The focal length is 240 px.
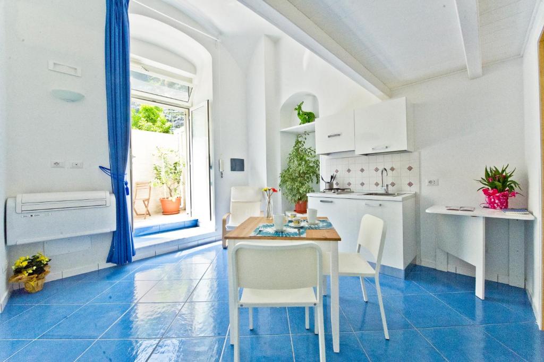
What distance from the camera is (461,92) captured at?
262 centimetres

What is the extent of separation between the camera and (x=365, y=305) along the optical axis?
6.59ft

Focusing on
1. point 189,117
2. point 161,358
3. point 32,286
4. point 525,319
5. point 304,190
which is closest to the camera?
point 161,358

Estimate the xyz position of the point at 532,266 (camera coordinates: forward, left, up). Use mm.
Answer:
(2027, -2226, -731)

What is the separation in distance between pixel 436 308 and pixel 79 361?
2.56 metres

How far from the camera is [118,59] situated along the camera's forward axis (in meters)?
2.97

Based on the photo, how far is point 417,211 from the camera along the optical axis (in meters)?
2.93

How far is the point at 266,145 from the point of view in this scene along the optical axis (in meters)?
4.31

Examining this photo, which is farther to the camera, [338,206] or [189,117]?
[189,117]

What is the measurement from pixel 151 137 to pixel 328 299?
5517 mm

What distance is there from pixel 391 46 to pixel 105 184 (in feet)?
11.5

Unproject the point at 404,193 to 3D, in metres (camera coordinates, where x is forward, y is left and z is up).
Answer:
(2.95, -1.65, -0.15)

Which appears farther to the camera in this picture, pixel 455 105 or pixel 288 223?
pixel 455 105

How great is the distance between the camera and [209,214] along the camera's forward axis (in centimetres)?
429

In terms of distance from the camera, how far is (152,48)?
156 inches

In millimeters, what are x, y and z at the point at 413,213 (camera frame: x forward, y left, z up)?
(2850, -1694, -389)

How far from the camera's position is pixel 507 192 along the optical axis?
2.20m

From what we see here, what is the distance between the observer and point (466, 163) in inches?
102

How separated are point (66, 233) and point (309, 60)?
4.07m

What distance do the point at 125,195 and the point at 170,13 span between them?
289 cm

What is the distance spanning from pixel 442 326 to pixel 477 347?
0.22 meters

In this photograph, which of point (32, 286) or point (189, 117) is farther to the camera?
point (189, 117)

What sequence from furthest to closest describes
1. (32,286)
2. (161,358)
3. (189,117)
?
(189,117) > (32,286) > (161,358)
